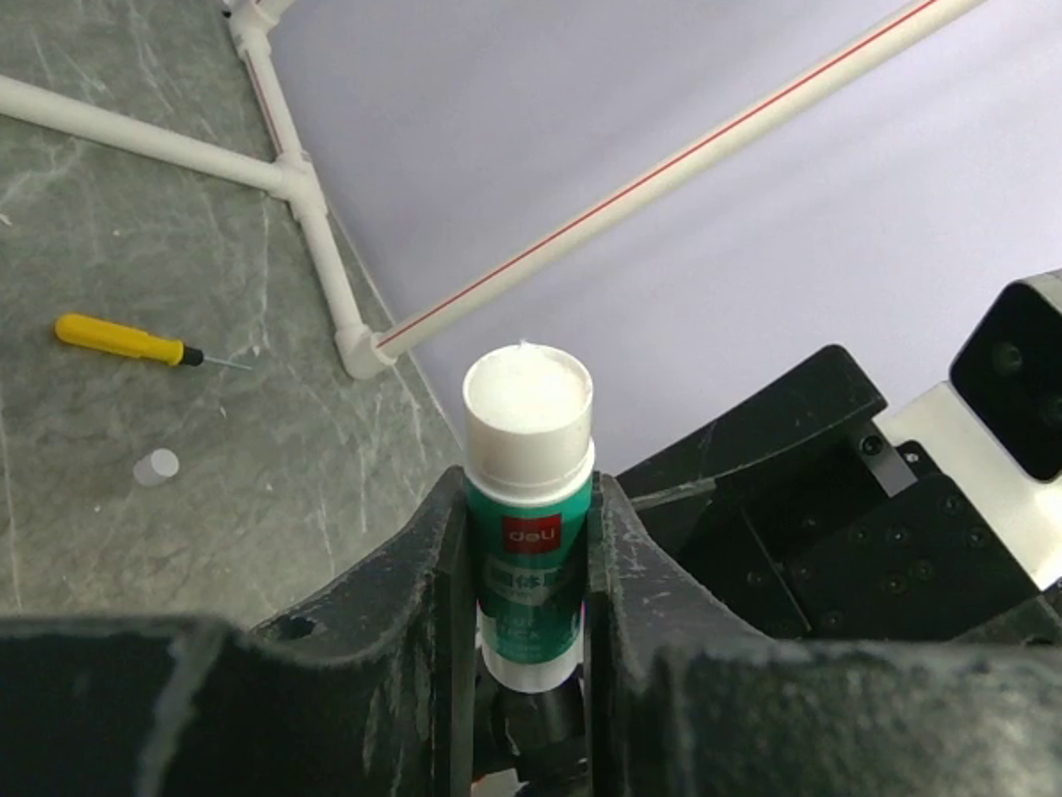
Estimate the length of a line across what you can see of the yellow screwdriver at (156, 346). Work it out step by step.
Real span ≈ 14.8 cm
Edges: (55, 324), (248, 367)
Span in pixels = √((248 − 55)² + (367 − 324)²) = 198 px
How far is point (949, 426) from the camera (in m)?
0.221
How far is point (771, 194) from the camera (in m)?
0.736
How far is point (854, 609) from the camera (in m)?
0.198
